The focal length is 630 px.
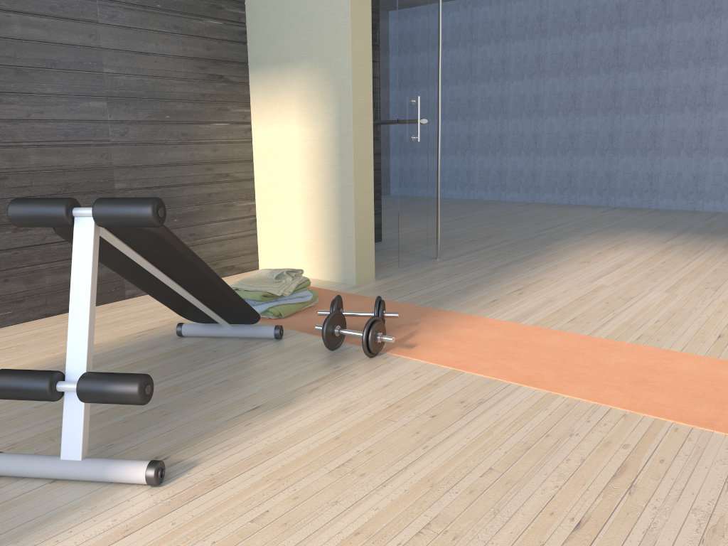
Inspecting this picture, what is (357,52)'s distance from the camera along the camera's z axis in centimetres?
369

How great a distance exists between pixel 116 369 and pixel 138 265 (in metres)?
0.64

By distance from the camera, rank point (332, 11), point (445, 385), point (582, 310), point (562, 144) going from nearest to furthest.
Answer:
1. point (445, 385)
2. point (582, 310)
3. point (332, 11)
4. point (562, 144)

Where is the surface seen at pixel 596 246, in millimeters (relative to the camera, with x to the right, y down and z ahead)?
(1900, -218, 5161)

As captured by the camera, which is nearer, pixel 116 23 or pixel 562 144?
pixel 116 23

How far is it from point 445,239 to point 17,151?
3.53 m

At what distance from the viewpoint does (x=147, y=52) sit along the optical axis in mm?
3600

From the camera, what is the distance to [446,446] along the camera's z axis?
6.12 feet

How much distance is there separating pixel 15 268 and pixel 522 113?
22.8 ft

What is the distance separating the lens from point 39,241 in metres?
3.24

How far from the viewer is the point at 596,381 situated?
7.66ft

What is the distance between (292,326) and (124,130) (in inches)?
60.1

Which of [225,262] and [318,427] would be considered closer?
[318,427]

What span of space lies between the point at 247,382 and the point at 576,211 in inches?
238

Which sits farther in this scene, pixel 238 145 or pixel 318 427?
pixel 238 145

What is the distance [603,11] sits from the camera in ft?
25.2

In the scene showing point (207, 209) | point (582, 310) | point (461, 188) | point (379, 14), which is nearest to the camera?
point (582, 310)

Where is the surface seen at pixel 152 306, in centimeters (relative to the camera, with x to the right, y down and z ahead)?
(-118, 18, 352)

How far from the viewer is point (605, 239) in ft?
18.0

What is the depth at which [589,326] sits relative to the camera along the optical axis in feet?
9.87

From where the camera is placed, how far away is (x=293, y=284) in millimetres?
3290

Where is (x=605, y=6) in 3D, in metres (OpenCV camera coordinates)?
(2.92, -3.23, 7.64)

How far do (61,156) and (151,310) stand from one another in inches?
36.4
